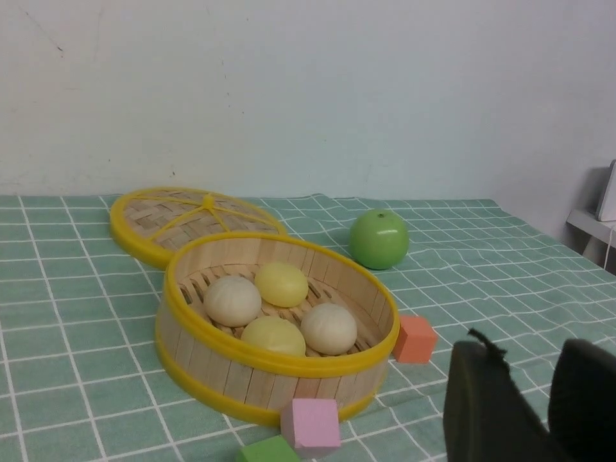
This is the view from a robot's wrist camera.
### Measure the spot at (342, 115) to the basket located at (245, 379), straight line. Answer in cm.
My estimate is 57.4cm.

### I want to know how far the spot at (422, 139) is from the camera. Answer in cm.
The camera is 104.4cm from the spot at (422, 139).

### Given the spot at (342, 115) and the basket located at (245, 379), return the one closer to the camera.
The basket located at (245, 379) is closer.

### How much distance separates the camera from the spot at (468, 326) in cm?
Approximately 72.2cm.

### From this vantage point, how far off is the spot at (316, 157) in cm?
Roughly 94.1cm from the viewpoint.

